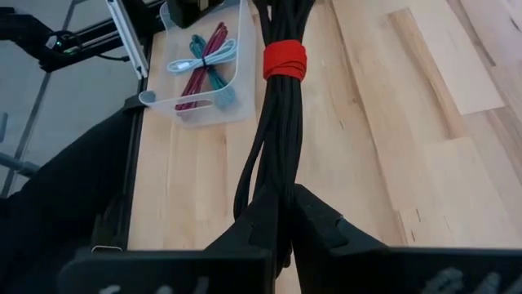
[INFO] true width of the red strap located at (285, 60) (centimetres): 1.8
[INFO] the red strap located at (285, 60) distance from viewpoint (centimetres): 10.8
